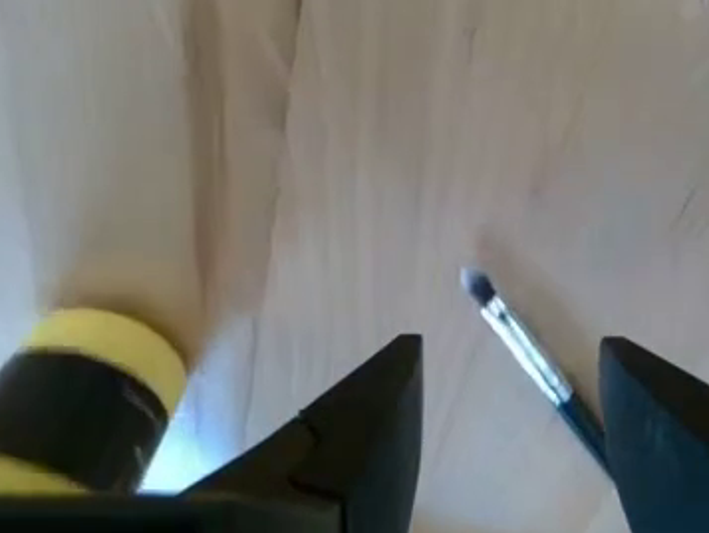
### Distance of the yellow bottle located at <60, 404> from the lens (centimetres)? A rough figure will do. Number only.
13

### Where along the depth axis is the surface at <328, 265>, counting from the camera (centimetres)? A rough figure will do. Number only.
13

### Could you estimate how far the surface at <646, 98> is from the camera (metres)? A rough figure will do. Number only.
0.10

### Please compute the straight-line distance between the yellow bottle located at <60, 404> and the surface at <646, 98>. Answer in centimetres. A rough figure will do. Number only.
12

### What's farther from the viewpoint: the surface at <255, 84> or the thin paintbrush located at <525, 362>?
thin paintbrush located at <525, 362>

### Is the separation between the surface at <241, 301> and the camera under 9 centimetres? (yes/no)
No.

